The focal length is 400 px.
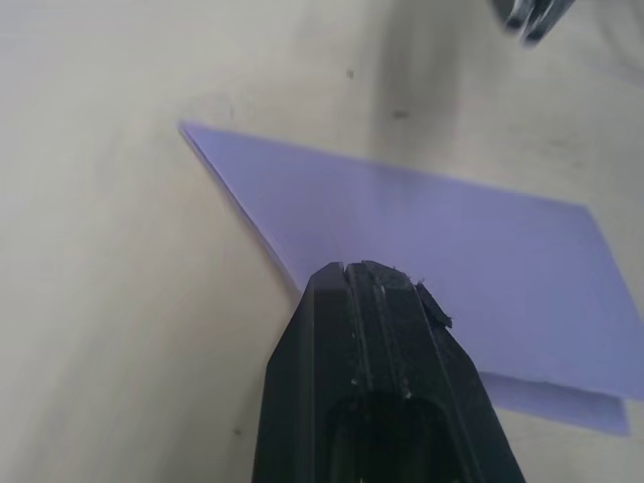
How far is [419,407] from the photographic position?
0.06 metres

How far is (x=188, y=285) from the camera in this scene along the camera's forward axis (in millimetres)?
97

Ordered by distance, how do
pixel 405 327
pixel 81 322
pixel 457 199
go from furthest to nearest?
pixel 457 199
pixel 81 322
pixel 405 327

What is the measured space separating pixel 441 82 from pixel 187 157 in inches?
3.88

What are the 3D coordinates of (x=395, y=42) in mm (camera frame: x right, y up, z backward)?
(29, 79, -157)

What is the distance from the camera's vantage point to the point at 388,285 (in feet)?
0.24

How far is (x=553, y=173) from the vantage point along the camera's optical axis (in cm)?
13.6

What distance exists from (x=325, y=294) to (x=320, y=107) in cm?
8.4

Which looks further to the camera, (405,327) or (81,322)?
(81,322)

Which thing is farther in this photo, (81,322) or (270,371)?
(81,322)

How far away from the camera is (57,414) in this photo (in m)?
0.08

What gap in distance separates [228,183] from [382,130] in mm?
55

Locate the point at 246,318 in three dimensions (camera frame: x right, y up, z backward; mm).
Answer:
(-18, -18, -94)

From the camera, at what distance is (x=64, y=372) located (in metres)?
0.09

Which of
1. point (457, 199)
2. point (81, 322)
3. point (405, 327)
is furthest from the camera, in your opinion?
point (457, 199)

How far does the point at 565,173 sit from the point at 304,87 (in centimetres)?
9.6

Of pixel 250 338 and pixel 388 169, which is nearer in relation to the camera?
pixel 250 338

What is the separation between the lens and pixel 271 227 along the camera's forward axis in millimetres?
107

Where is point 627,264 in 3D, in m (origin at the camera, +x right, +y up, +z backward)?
(0.090, -0.007, -0.116)

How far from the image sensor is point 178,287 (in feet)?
0.32

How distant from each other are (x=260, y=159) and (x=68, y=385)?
7.5cm

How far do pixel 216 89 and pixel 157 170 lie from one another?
0.04 m

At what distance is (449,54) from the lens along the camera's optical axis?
15.7 cm
